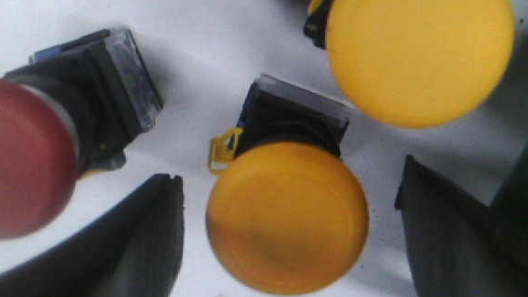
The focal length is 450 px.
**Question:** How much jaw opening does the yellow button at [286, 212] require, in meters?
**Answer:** 0.038 m

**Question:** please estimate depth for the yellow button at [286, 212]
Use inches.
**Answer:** 4.0 in

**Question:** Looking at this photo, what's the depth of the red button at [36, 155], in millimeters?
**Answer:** 98 mm

